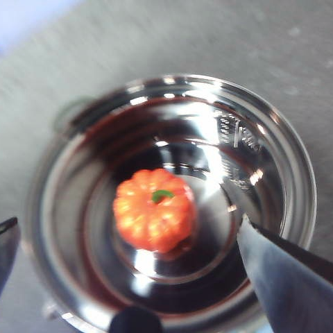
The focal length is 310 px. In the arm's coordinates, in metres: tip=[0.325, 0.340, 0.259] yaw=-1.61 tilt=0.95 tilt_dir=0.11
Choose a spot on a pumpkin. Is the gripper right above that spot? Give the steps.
Pumpkin: at (154, 207)
Going straight down, the gripper lands at: (171, 303)
Offset right in the image ≈ -0.005 m
Offset up in the image ≈ 0.071 m
Image right, in the arm's axes = (cos(yaw), sin(yaw)) = (cos(-1.61), sin(-1.61)) = (-0.039, -0.999)
Image up, in the arm's axes = (-sin(yaw), cos(yaw)) = (0.999, -0.039)
Move = offset right × image right + offset up × image up = -0.005 × (-0.039, -0.999) + 0.071 × (0.999, -0.039) = (0.071, 0.002) m
New position = tip + move = (0.325, 0.340) + (0.071, 0.002) = (0.396, 0.342) m
Distance to move = √(0.071² + 0.002²) = 0.071 m
Lined up (within 0.02 m)? 0.071 ≥ 0.02, so no
